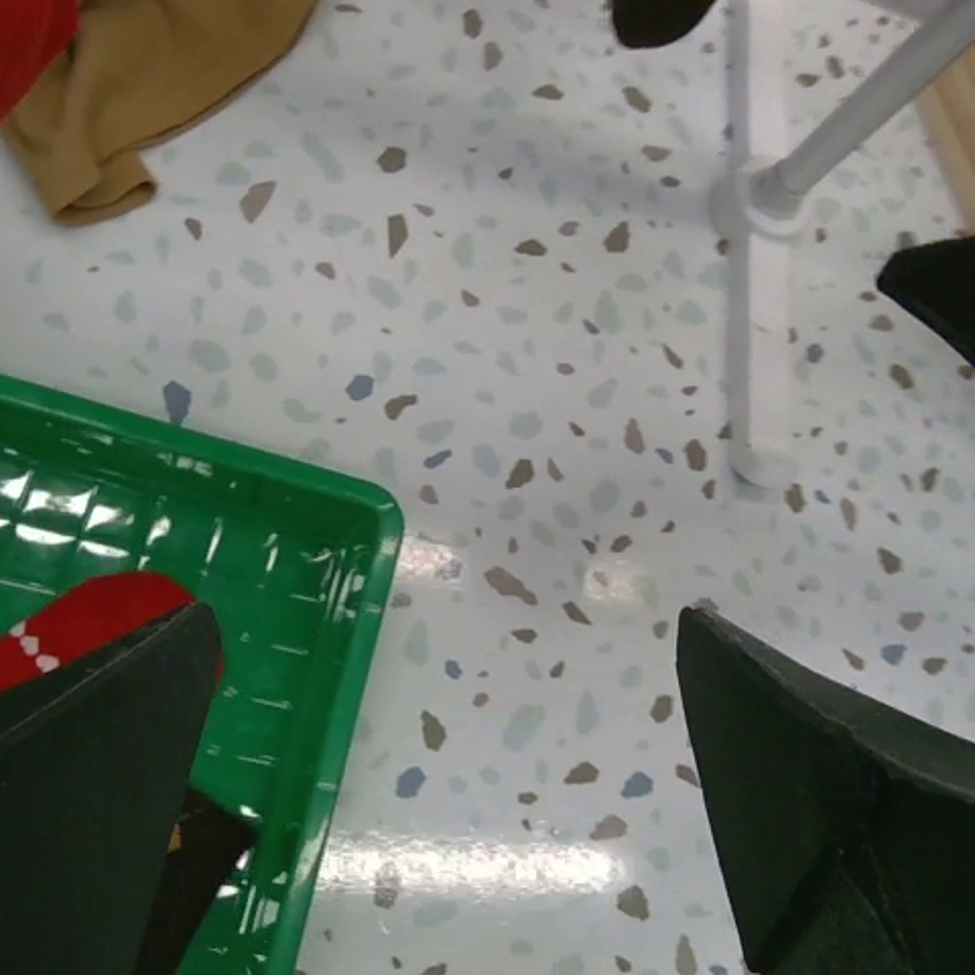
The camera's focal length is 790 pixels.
left/right shift for the red sock at pixel 106,608 (cm)	left: 15.5
L/R offset to the white bracket at pixel 762,198 (cm)	right: 17.7
camera range to the white bracket at pixel 762,198 (cm)	47.7
